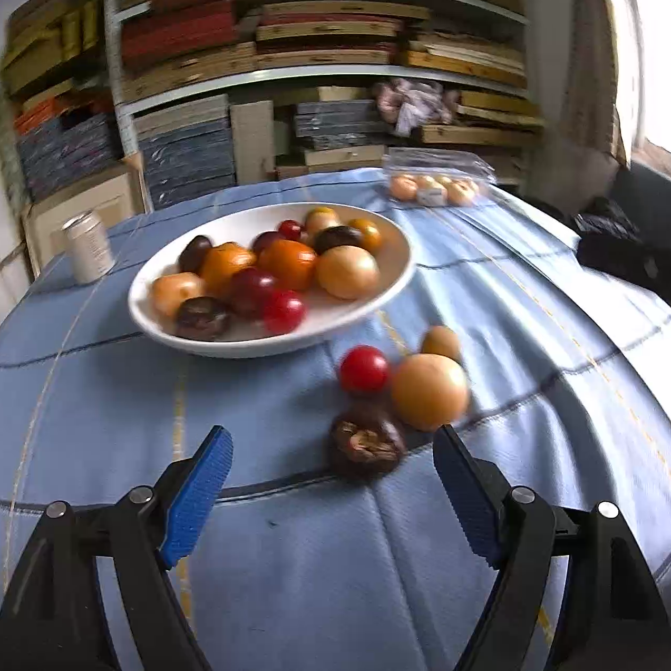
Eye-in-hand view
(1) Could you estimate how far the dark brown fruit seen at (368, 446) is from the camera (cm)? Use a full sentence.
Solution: The estimated depth of the dark brown fruit seen at (368, 446) from the camera is 15.0 cm.
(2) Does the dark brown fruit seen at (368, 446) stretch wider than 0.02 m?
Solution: Yep
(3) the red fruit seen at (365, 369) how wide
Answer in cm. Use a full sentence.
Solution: Side to side, the width of the red fruit seen at (365, 369) is about 3.0 cm.
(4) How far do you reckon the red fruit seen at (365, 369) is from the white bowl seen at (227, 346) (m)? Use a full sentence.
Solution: The distance of the red fruit seen at (365, 369) from the white bowl seen at (227, 346) is about 0.081 m.
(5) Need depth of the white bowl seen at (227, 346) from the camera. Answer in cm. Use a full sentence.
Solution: The estimated depth of the white bowl seen at (227, 346) from the camera is 18.2 cm.
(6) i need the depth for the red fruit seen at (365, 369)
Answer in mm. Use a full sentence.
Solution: The red fruit seen at (365, 369) is at a depth of 182 mm.
